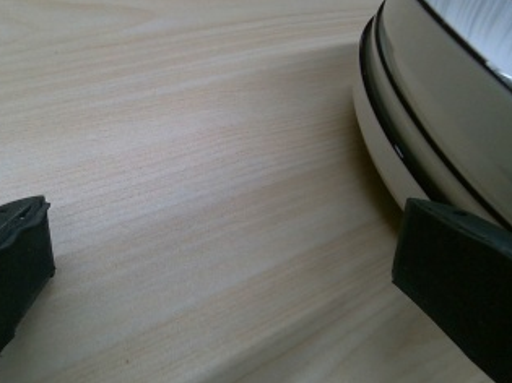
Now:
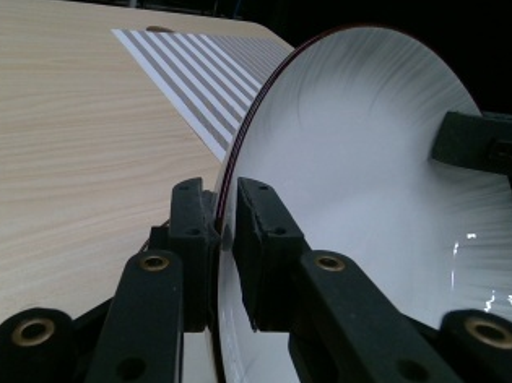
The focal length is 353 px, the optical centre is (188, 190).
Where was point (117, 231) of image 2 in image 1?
[286, 36]
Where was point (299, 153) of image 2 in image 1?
out of view
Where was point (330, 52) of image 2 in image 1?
out of view
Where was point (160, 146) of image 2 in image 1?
out of view
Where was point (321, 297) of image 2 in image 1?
on the gripper
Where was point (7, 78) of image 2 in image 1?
out of view
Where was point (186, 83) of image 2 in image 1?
out of view
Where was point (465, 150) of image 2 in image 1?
out of view
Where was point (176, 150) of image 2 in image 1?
out of view
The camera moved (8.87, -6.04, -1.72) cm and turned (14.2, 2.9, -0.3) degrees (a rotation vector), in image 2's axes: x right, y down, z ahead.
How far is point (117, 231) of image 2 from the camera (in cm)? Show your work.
Match in image 1: (286, 36)
Lens distortion: small
With the camera's turn undone = (286, 36) rotated by (-14.2, -2.9, 0.3) degrees = (261, 133)
Parallax in x = 261 - 117 = 144 px
Pixels from centre = 261 - 188 = 73 px
Depth = (focal length · move right - pixels from centre · move ahead) / parallax = (353 · 8.87 - 73 · (-1.72)) / 144 = (3131.11 - (-125.56)) / 144 = 3256.67 / 144 = 22.6 cm
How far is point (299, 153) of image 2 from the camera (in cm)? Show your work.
Match in image 1: out of view, so can't triangulate
Depth ≈ 13.9 cm
